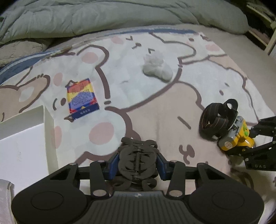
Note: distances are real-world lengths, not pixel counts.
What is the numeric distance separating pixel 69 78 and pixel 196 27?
73.8cm

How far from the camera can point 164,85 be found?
280mm

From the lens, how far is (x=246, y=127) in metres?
0.184

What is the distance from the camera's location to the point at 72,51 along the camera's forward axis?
307mm

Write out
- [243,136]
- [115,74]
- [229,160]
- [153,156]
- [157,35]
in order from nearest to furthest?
[153,156] → [243,136] → [229,160] → [115,74] → [157,35]

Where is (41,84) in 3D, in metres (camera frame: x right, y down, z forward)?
(-0.264, -0.113, 0.270)

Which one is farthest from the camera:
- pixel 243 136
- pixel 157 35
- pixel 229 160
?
pixel 157 35

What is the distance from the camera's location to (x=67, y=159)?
0.196 metres

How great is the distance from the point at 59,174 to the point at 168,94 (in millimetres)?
249

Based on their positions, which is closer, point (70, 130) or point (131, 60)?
point (70, 130)

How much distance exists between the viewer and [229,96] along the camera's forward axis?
0.279 meters

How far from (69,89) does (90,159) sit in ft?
0.558

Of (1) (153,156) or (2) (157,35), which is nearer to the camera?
(1) (153,156)

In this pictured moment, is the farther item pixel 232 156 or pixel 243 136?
pixel 232 156

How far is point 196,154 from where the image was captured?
8.13 inches

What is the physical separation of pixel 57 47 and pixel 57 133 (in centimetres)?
44.5

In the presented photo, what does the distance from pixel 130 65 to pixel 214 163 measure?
0.292m

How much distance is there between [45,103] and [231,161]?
17.09 inches

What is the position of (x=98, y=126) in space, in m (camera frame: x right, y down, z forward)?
(-0.073, 0.001, 0.228)

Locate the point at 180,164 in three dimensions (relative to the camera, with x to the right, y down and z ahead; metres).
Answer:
(0.034, 0.031, 0.097)

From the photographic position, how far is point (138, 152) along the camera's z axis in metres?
0.149

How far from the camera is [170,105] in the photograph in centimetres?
25.3

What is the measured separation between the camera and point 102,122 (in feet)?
0.760
